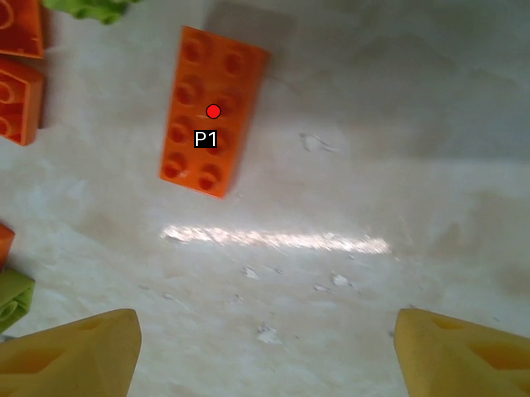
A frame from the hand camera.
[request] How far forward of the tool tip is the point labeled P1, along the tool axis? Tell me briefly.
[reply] The point labeled P1 is 6.1 centimetres ahead.
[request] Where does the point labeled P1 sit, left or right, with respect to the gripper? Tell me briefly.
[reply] Should be left.
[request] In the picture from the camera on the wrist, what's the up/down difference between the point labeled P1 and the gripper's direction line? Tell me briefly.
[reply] 4.9 centimetres up relative to the gripper axis.
